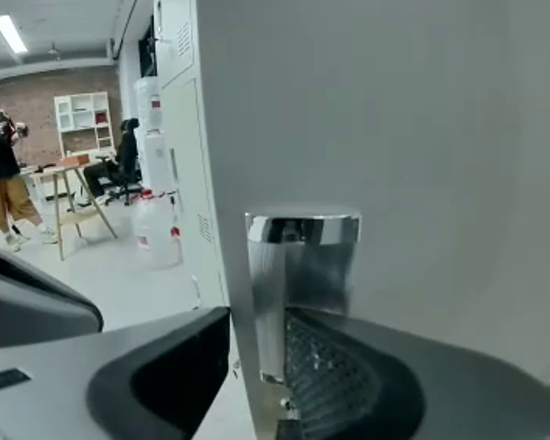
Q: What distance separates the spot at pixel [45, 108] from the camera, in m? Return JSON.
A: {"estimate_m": 2.72}
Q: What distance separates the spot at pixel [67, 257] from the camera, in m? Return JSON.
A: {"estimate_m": 1.71}
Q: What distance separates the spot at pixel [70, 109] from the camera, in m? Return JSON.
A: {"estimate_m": 2.99}
